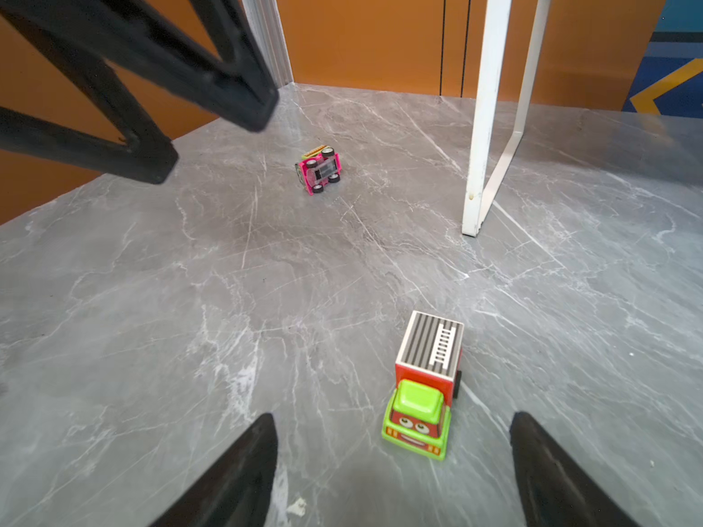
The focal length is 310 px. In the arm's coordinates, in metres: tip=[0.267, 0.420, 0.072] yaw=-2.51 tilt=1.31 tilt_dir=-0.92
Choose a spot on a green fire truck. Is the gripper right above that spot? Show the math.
Green fire truck: at (423, 386)
Spot straight below the gripper: (401, 482)
Offset right in the image ≈ 0.012 m
Offset up in the image ≈ 0.026 m
Image right, in the arm's axes = (cos(yaw), sin(yaw)) = (cos(-2.51), sin(-2.51)) = (-0.807, -0.590)
Image up, in the arm's axes = (-sin(yaw), cos(yaw)) = (0.590, -0.807)
Move = offset right · image right + offset up · image up = 0.012 · (-0.807, -0.590) + 0.026 · (0.590, -0.807) = (0.006, -0.028) m
Goal = tip + move = (0.267, 0.420) + (0.006, -0.028) = (0.273, 0.392) m
Length of the move = √(0.006² + (-0.028)²) = 0.029 m
Lined up (within 0.02 m)? 0.029 ≥ 0.02, so no
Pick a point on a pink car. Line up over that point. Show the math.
Pink car: at (319, 170)
Spot straight below the gripper: (401, 482)
Offset right in the image ≈ -0.070 m
Offset up in the image ≈ 0.237 m
Image right, in the arm's axes = (cos(yaw), sin(yaw)) = (cos(-2.51), sin(-2.51)) = (-0.807, -0.590)
Image up, in the arm's axes = (-sin(yaw), cos(yaw)) = (0.590, -0.807)
Move = offset right · image right + offset up · image up = -0.070 · (-0.807, -0.590) + 0.237 · (0.590, -0.807) = (0.196, -0.150) m
Goal = tip + move = (0.267, 0.420) + (0.196, -0.150) = (0.463, 0.270) m
Length of the move = √(0.196² + (-0.150)²) = 0.247 m
Lined up already (within 0.02 m)? 0.247 ≥ 0.02, so no
